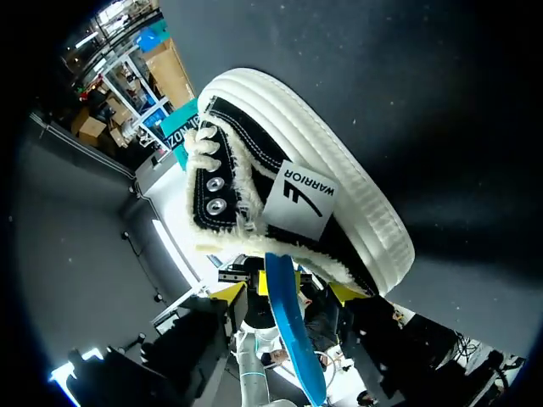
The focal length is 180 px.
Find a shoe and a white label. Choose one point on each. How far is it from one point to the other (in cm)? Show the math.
Shoe: at (257, 125), depth: about 10.9 cm
White label: at (299, 207), depth: about 10.2 cm
Difference across the image: about 6.2 cm
Depth difference = 10.9 - 10.2 = 0.7 cm
Total distance = sqrt(difference across the image^2 + depth difference^2) = sqrt(6.2^2 + 0.7^2) = 6.2 cm
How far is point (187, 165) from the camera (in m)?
0.124
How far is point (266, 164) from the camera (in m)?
0.110
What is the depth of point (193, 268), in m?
2.745
